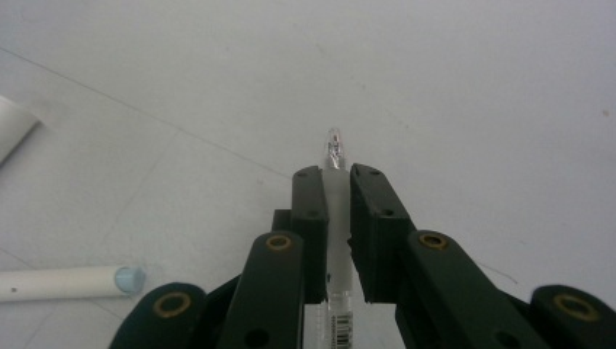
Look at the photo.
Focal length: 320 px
camera proximity pixel [257, 76] vs pixel [252, 236] ... pixel [252, 236]
depth of pixel [318, 51] ... 20cm
spatial distance pixel [318, 51] to pixel [298, 95] ... 3cm
distance between pixel [60, 119] and pixel [249, 173] ... 11cm
